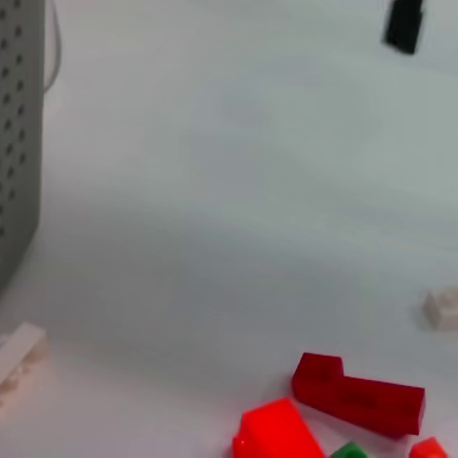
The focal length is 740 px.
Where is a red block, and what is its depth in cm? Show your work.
Pixel: (385, 408)
Edge pixels: (296, 371), (422, 419)
Apparent size = √((422 - 296)² + (419 - 371)²) = 135 px
Actual size ≈ 4.9 cm
Depth = focal length · actual size / apparent size = 740 · 4.9 / 135 = 26.9 cm
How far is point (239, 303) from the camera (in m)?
0.320
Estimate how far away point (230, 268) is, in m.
0.337
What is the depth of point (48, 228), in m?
0.338
